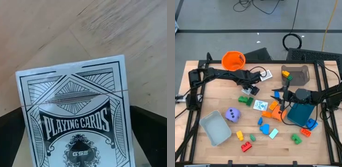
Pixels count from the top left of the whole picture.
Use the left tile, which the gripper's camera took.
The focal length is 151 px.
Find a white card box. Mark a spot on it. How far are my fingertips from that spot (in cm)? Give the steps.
Where the fingertips would meet: at (76, 111), depth: about 11.0 cm
White card box: at (76, 115), depth: about 8.9 cm
Ahead = object depth - fingertip depth = 8.9 - 11.0 = -2.1 cm
Right of the fingertips: about -0.2 cm
Down from the fingertips: about -0.1 cm
Total distance = sqrt(ahead^2 + right^2 + down^2) = sqrt((-2.1)^2 + (-0.2)^2 + (-0.1)^2) = 2.1 cm
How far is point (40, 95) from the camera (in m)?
0.089
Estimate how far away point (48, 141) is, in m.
0.092
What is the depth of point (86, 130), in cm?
9.0
